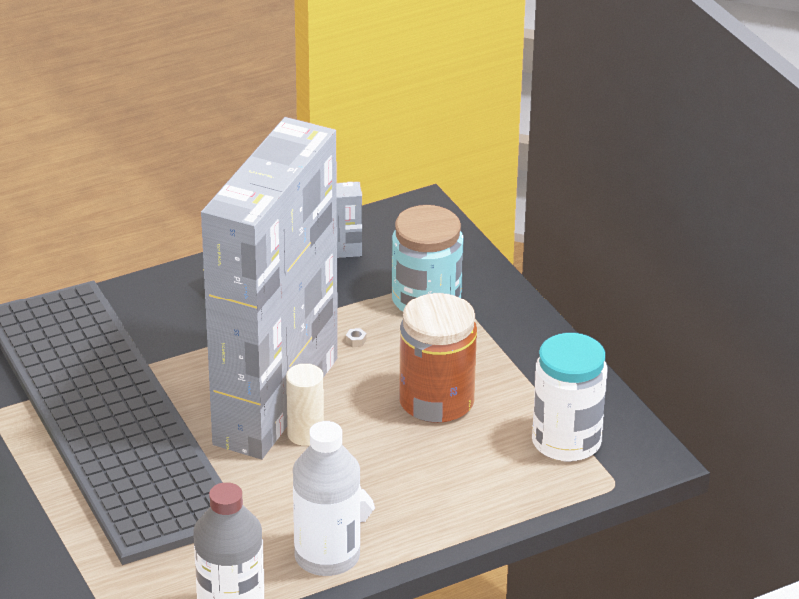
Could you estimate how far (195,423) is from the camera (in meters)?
2.54

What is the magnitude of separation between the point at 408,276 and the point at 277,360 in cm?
24.6

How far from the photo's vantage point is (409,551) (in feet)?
7.83

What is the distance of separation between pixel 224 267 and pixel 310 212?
0.13 metres

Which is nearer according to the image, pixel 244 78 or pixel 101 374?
pixel 101 374

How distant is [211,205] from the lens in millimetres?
2340

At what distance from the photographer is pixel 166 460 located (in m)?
2.46

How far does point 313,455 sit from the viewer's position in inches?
90.31

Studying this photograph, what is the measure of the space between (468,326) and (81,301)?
18.14 inches

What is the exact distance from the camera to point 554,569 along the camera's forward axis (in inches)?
127.13

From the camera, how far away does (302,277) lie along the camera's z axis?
97.06 inches

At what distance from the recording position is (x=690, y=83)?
8.418 feet

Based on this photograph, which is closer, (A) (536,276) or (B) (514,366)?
(B) (514,366)

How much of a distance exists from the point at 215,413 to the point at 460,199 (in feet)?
4.87

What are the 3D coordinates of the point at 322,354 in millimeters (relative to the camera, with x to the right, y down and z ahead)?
(-82, 58, 2578)

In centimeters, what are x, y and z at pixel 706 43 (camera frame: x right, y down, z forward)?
(31.6, -26.3, 251.5)

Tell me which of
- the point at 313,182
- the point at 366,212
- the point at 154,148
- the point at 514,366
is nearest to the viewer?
the point at 313,182
